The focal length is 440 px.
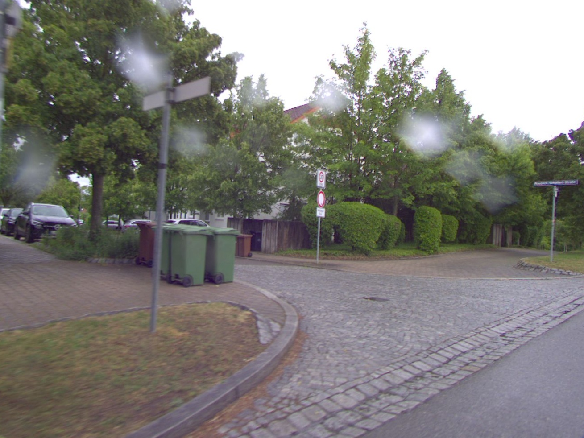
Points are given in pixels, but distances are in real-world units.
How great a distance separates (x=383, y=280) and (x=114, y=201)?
1413 inches

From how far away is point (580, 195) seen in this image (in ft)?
70.0

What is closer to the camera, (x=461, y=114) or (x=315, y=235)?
(x=315, y=235)

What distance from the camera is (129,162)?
33.2 ft

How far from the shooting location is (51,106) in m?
10.7

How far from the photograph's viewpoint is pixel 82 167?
29.6ft

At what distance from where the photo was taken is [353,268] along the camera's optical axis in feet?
48.8

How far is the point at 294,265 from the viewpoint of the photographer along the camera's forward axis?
1488cm

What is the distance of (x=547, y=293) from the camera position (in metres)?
9.46

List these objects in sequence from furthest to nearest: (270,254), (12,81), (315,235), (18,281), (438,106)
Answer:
(438,106), (315,235), (270,254), (18,281), (12,81)

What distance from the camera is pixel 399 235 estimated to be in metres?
22.9

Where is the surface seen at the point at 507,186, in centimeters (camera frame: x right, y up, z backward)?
(1232, 182, -2683)

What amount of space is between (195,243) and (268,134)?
16433mm

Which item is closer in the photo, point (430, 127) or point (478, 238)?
point (430, 127)

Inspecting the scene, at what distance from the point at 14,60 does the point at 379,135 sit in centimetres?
2295

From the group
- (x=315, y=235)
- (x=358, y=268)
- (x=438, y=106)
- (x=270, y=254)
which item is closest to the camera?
(x=358, y=268)

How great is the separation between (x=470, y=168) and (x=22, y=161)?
20802 mm

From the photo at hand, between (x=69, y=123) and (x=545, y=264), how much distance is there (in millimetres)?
14674

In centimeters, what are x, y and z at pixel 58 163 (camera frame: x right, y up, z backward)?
(-484, 110, -874)

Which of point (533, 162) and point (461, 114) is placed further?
point (533, 162)

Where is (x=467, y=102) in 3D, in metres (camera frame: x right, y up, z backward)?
(9.44, 6.12, -25.00)

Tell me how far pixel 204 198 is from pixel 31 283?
15514 millimetres

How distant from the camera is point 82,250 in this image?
11.0 metres
